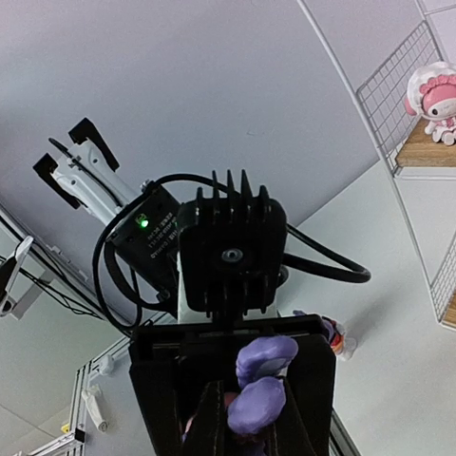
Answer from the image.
Q: Right or left — which way should the gripper go to line up with the bunny located at (441, 89)?
A: Right
Q: Does pushing the gripper 0.09 m ahead make its fingertips undershoot the bunny located at (441, 89)? Return a boolean.
A: True
